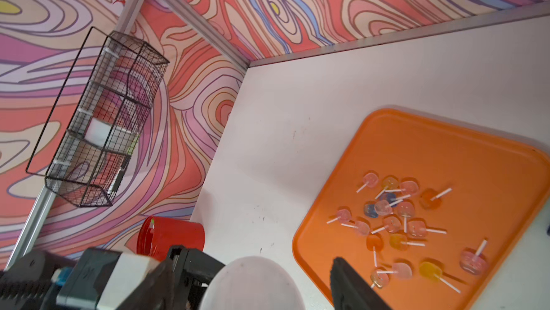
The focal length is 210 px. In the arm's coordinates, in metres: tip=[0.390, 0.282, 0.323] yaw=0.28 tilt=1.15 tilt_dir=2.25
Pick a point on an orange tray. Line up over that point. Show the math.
Orange tray: pixel (500, 176)
Going straight down, the gripper lands at: (398, 282)
Gap right in the picture ≈ 0.146 m
Gap up in the picture ≈ 0.107 m
Picture right, in the arm's axes = (cos(yaw), sin(yaw)) = (cos(0.28), sin(0.28)) = (0.961, 0.276)
Picture up, in the arm's axes = (-sin(yaw), cos(yaw)) = (-0.276, 0.961)
Move = gap right × picture right + gap up × picture up = 0.146 × (0.961, 0.276) + 0.107 × (-0.276, 0.961) = (0.111, 0.143) m
Target = tip + move = (0.390, 0.282) + (0.111, 0.143) = (0.501, 0.425) m
Distance to move = √(0.111² + 0.143²) = 0.181 m
Already lined up (within 0.02 m)? 0.181 ≥ 0.02, so no
